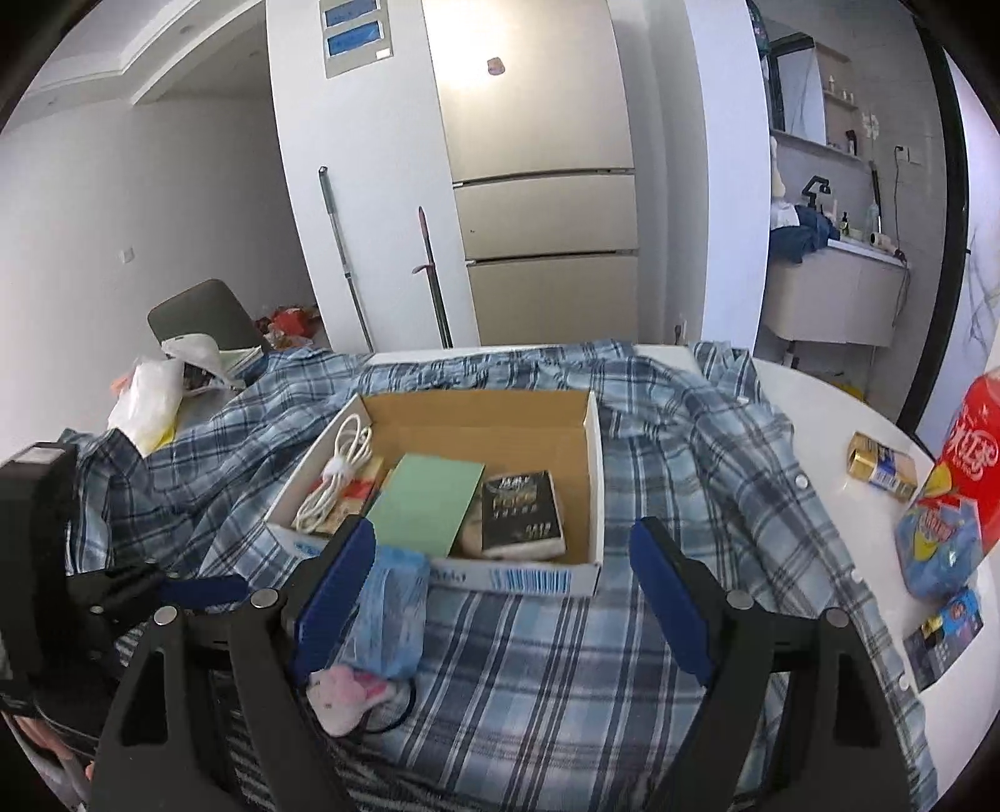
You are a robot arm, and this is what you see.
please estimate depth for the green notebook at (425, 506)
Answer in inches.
Around 10.6 inches.
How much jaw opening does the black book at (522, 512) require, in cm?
I'd say 5.1 centimeters.
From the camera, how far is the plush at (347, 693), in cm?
The camera is 15.7 centimeters from the plush at (347, 693).
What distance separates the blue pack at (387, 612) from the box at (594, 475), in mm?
My estimate is 170 millimeters.
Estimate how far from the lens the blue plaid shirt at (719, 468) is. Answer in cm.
Estimated at 25.7 centimeters.
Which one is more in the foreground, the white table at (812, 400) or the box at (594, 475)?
It's the box.
